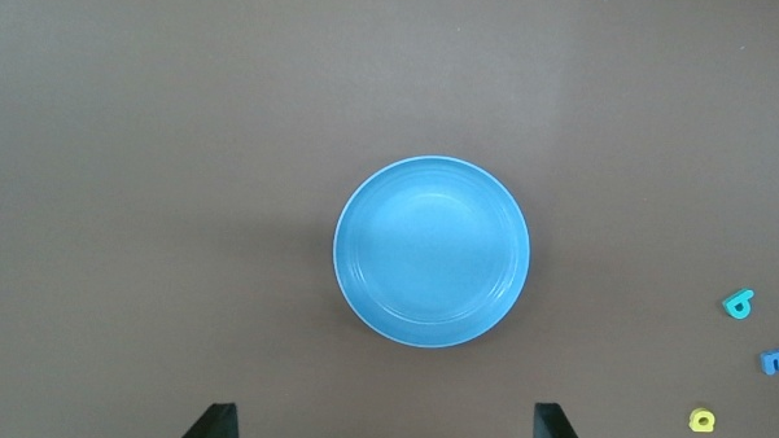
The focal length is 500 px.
Side offset from my fingertips to the blue plate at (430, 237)? A rough figure will do.
Answer: Right 22 mm
How far forward, along the gripper's axis, is the blue plate from the tips of the jaws? A rough figure will do.
Answer: 360 mm
on the wrist cam picture how far up or down is the blue plate from where the fingers aim
A rough figure will do.
Answer: Up 17 mm
